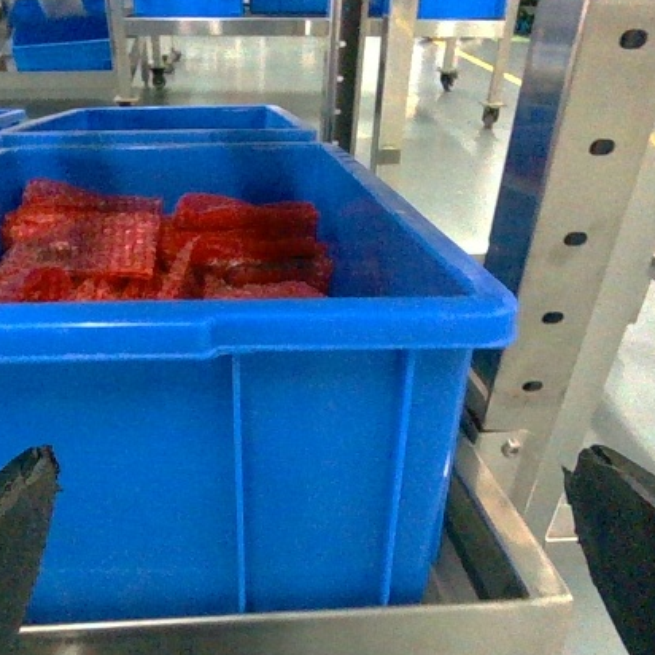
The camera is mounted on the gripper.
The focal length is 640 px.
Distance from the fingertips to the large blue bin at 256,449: 0.164 meters.
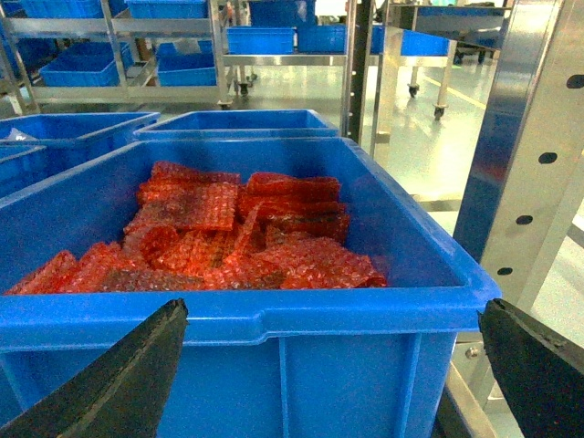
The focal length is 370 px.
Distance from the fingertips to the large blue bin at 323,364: 0.100 meters.
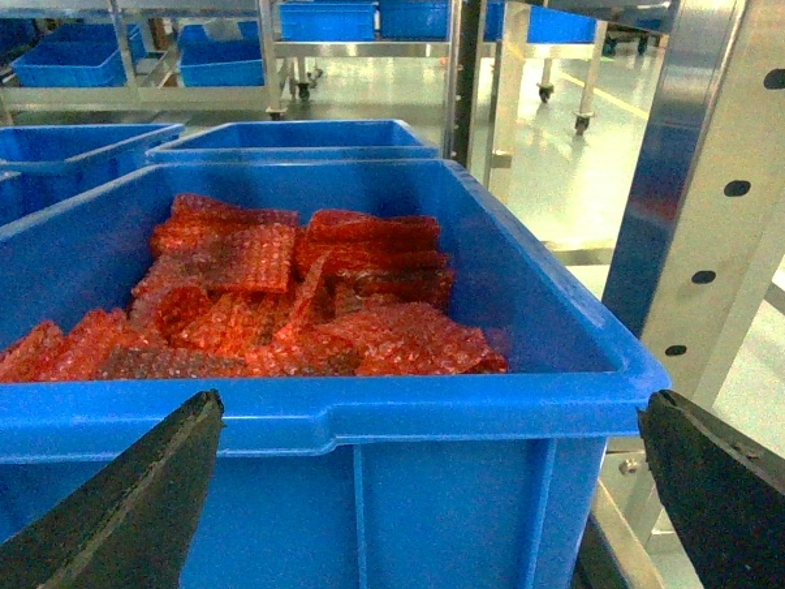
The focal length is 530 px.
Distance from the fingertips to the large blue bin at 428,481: 0.099 meters.
